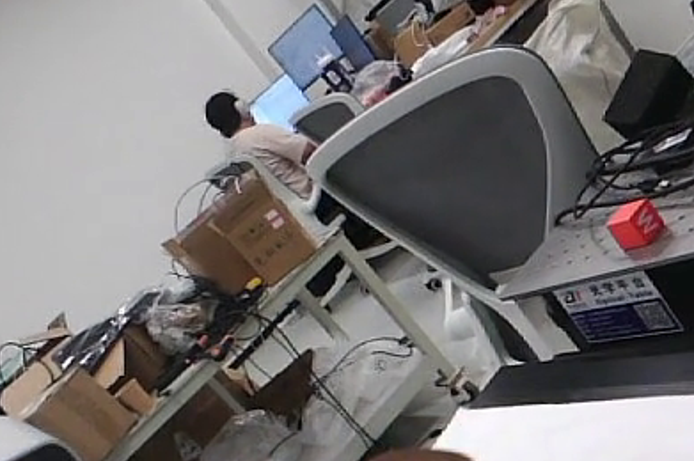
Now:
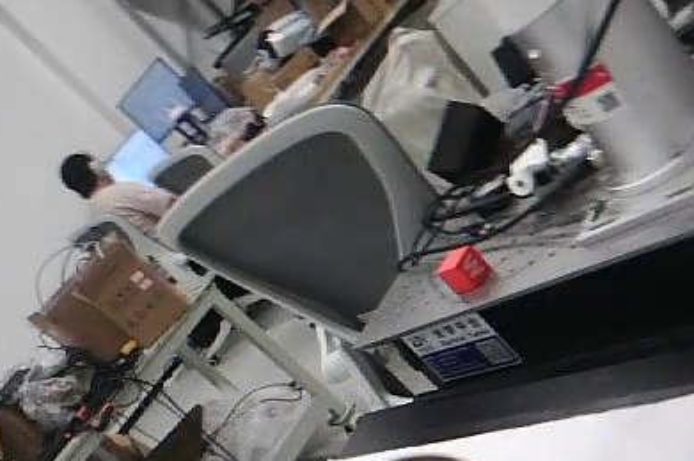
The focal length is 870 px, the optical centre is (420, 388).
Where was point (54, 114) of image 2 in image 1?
[207, 50]
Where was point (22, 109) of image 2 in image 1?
[178, 41]
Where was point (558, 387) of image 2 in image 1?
out of view
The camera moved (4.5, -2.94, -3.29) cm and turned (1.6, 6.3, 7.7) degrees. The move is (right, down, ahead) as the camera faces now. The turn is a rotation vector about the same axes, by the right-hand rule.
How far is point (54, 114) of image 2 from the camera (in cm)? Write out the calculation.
In image 1: (207, 50)
Lens distortion: small
Without the rotation = (207, 50) rotated by (-1.6, -6.3, -7.7) degrees = (62, 105)
Disparity in y = 105 - 114 = -9 px, too small to triangulate
Estimated depth ≈ 382.1 cm
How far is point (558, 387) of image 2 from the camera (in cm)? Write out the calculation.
In image 1: out of view, so can't triangulate
Estimated depth ≈ 71.5 cm
